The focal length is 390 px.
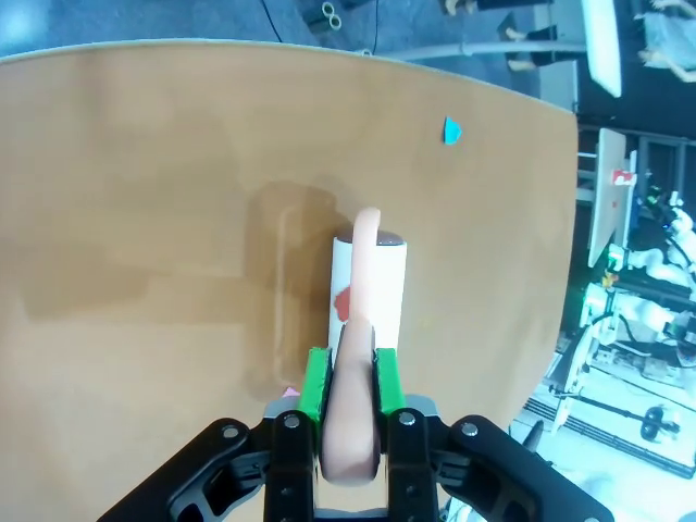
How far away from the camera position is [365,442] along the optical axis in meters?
0.11

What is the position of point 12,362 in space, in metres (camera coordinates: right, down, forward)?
(-0.142, 0.040, 0.121)

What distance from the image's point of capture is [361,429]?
115 mm

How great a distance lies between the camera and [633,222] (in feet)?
11.58

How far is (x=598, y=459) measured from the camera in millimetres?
2781

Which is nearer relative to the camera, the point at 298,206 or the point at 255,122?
the point at 255,122

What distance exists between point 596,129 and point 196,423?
465.0cm

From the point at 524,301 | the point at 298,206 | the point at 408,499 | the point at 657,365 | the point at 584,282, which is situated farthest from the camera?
the point at 657,365

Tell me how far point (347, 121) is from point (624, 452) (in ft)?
13.10

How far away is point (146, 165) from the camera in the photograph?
0.506 feet

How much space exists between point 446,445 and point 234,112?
17.1cm

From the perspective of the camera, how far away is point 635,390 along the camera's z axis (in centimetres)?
334.2

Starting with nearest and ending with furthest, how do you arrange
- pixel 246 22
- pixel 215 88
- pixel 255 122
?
pixel 215 88 < pixel 255 122 < pixel 246 22

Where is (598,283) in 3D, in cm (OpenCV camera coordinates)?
(127.9, 7.7, 171.5)

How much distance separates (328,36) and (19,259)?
1.29 meters

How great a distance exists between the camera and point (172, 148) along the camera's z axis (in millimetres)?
161

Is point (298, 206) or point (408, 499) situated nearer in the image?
point (408, 499)

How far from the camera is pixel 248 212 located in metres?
0.20

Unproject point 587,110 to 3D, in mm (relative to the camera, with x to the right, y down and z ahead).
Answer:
(2694, -1758, 3573)

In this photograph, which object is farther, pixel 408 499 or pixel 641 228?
pixel 641 228

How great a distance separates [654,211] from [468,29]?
1317 mm

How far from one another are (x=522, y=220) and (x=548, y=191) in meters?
0.13

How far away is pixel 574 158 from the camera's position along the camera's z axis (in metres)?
0.69
